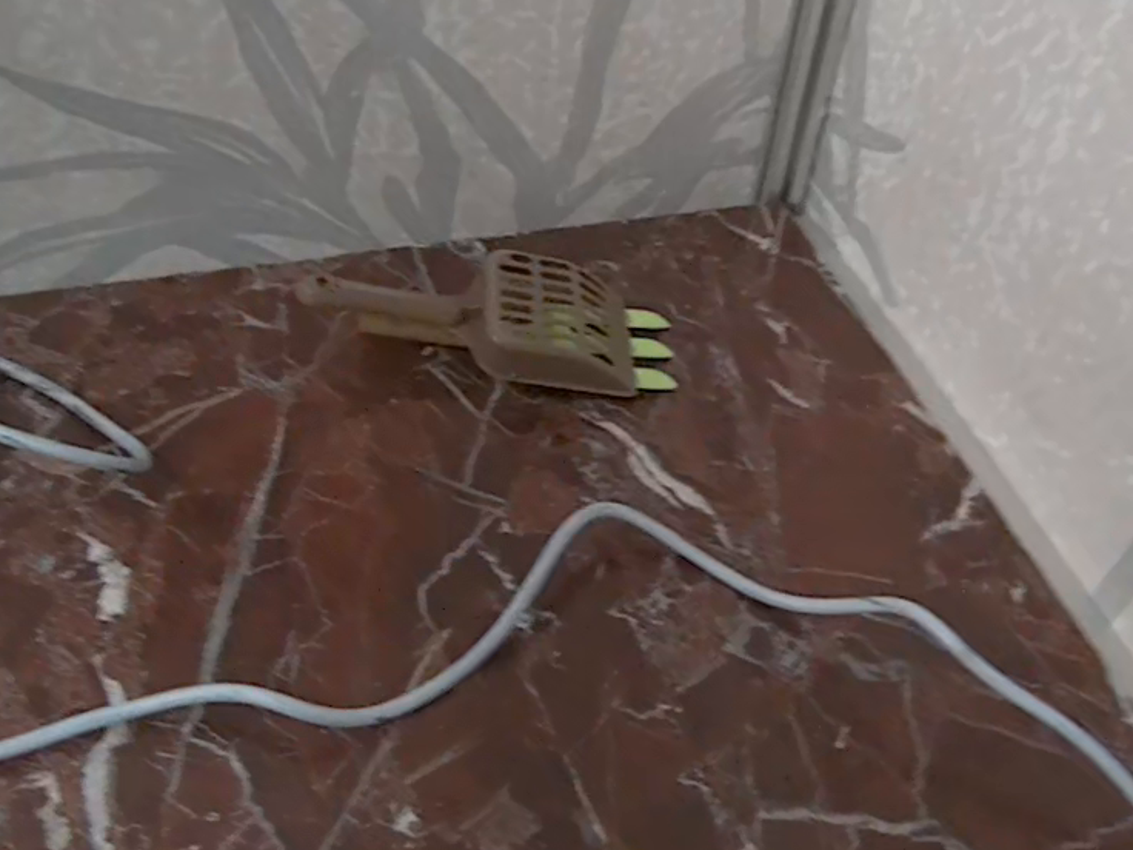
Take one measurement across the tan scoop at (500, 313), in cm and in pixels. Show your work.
True size: about 21.2 cm
Endpoints: (311, 277), (660, 344)
Size in the image = sqrt((660 - 311)^2 + (344 - 277)^2) = 355 px
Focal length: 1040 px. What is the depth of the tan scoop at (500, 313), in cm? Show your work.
Distance from the camera = focal length * true size / size in the image = 1040 * 21.2 / 355 = 62.1 cm
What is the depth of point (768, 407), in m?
0.642
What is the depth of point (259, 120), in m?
0.653
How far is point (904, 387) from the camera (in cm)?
67.1
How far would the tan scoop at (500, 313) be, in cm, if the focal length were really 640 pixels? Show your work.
Distance from the camera = focal length * true size / size in the image = 640 * 21.2 / 355 = 38.2 cm
